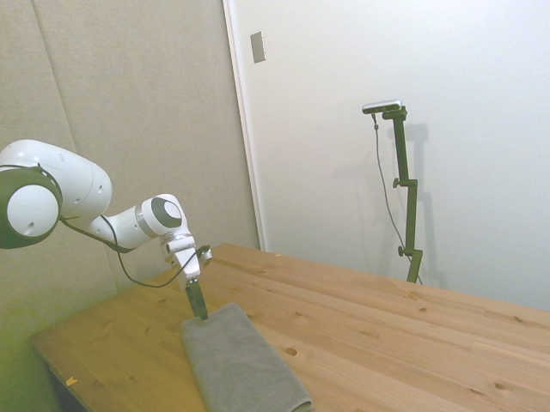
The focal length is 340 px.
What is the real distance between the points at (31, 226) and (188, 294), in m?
0.521
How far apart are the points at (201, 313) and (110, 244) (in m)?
0.273
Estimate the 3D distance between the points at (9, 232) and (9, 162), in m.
0.140
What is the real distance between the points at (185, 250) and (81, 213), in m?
0.265
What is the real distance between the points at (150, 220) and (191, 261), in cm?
13.6
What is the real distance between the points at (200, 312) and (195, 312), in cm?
9.0
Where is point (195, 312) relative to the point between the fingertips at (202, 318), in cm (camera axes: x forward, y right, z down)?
4.0, -2.7, -0.5
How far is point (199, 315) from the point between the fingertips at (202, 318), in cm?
4.9
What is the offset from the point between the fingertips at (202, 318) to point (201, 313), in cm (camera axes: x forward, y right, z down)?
-4.1, 0.7, -2.6
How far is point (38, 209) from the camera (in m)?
0.445
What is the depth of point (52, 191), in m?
0.481
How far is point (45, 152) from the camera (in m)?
0.531
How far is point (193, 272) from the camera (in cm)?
80.1
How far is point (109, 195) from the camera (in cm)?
64.7
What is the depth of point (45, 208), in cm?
45.6
